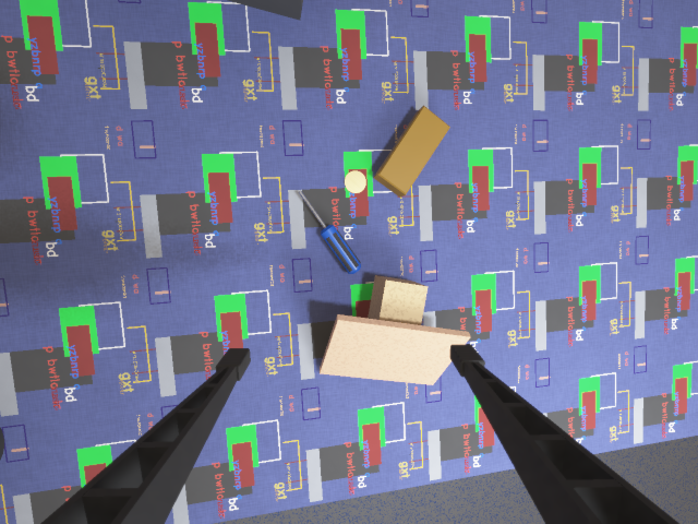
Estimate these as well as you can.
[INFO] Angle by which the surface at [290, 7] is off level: 90 degrees
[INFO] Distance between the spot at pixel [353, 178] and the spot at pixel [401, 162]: 5.6cm
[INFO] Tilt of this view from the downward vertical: 10 degrees
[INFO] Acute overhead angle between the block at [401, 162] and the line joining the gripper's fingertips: 55 degrees
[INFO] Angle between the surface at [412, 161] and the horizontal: 0 degrees
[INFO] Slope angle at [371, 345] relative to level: 38 degrees
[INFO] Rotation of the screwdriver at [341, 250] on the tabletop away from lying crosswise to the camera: 55 degrees
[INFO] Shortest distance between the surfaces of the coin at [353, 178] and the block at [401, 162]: 0.9cm
